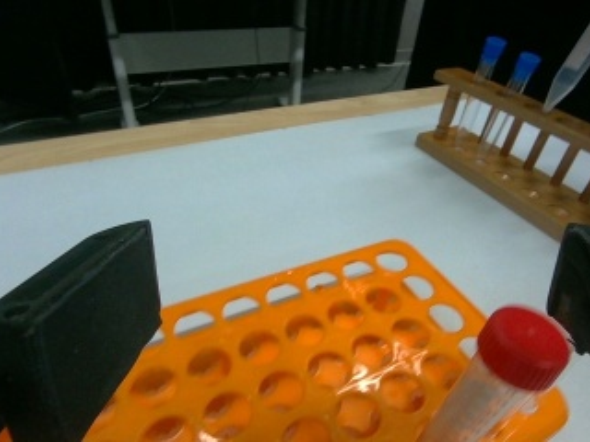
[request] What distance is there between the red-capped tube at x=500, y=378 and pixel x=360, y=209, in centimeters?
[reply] 25.1 centimetres.
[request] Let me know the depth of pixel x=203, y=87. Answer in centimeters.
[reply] 215.1 centimetres.
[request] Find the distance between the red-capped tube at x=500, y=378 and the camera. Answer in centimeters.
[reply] 10.1 centimetres.
